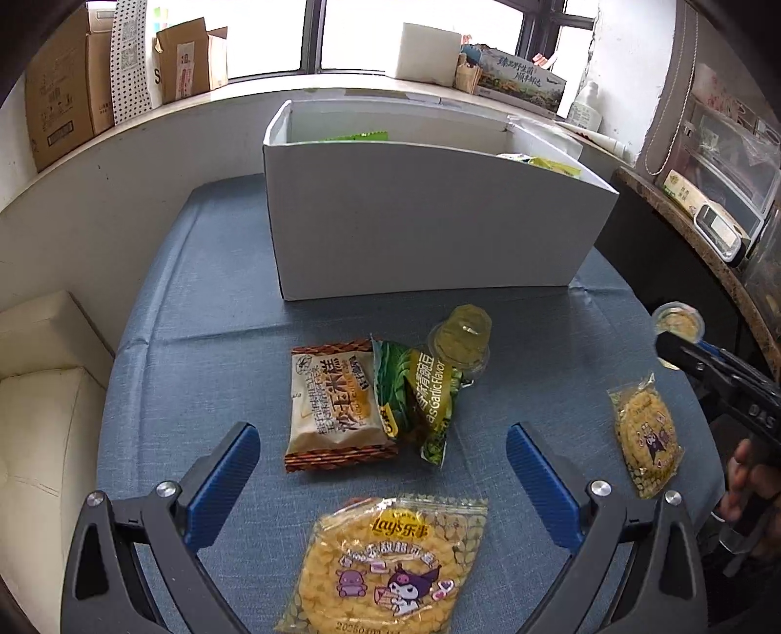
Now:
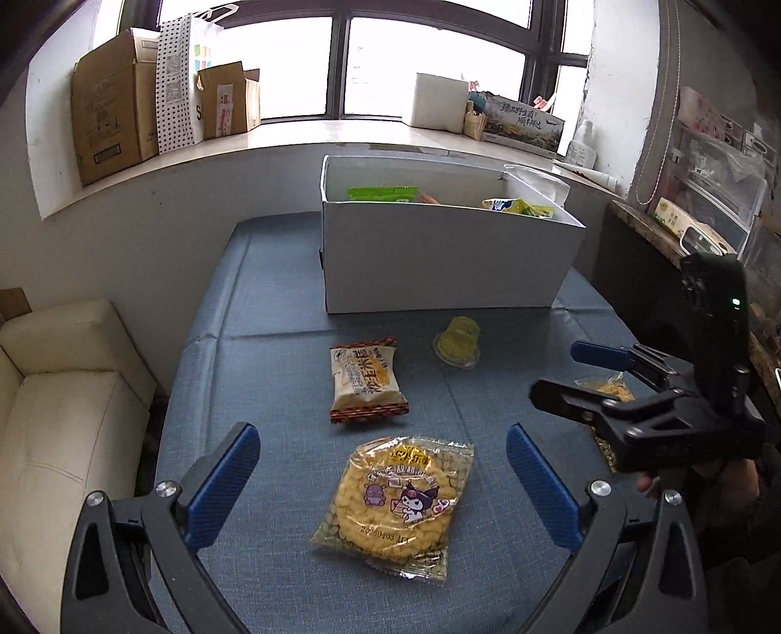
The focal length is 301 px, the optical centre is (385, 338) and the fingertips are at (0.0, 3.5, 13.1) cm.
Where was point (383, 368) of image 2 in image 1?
[362, 390]
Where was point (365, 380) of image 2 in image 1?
[334, 410]
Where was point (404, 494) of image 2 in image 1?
[392, 581]
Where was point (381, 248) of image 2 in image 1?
[353, 208]
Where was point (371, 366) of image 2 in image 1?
[345, 387]
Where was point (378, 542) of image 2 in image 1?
out of view
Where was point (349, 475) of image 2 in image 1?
[314, 556]
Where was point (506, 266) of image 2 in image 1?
[524, 236]
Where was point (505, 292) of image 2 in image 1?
[519, 269]
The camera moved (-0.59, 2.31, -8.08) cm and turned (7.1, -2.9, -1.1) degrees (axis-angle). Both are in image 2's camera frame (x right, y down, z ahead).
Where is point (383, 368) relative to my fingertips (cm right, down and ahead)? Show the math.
Same point in image 1: (362, 390)
Lens distortion: small
Without the rotation = (362, 390) rotated by (-7.1, 2.9, 1.1) degrees = (375, 429)
Parallax in y = 429 − 368 = 61 px
Pixels from centre = 429 − 338 = 91 px
Depth = (focal length × move down − pixels from centre × move ahead) ÷ parallax = (301 × 2.31 − 91 × (-8.08)) ÷ 61 = (695.31 − (-735.28)) ÷ 61 = 1430.59 ÷ 61 = 23.5 cm
Right of the camera = (x − centre x) × depth ÷ focal length = (383 − 385) × 23.5 ÷ 301 = -0.2 cm
Down from the camera = (y − centre y) × depth ÷ focal length = (368 − 338) × 23.5 ÷ 301 = 2.3 cm
From the fingertips = (right, down, depth) − fingertips = (-0.2, 2.3, 23.5) − (0.0, 3.5, 13.1) = (-0.2, -1.2, 10.4) cm
Is that point where the fingertips would close? no
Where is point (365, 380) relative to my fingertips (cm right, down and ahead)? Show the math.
Same point in image 1: (334, 410)
Lens distortion: small
Without the rotation = (334, 410) rotated by (-7.1, 2.9, 1.1) degrees = (346, 449)
Parallax in y = 449 − 380 = 69 px
Pixels from centre = 449 − 338 = 111 px
Depth = (focal length × move down − pixels from centre × move ahead) ÷ parallax = (301 × 2.31 − 111 × (-8.08)) ÷ 69 = (695.31 − (-896.88)) ÷ 69 = 1592.19 ÷ 69 = 23.1 cm
Right of the camera = (x − centre x) × depth ÷ focal length = (365 − 385) × 23.1 ÷ 301 = -1.5 cm
Down from the camera = (y − centre y) × depth ÷ focal length = (380 − 338) × 23.1 ÷ 301 = 3.2 cm
From the fingertips = (right, down, depth) − fingertips = (-1.5, 3.2, 23.1) − (0.0, 3.5, 13.1) = (-1.5, -0.3, 10.0) cm
Is that point where the fingertips would close? no
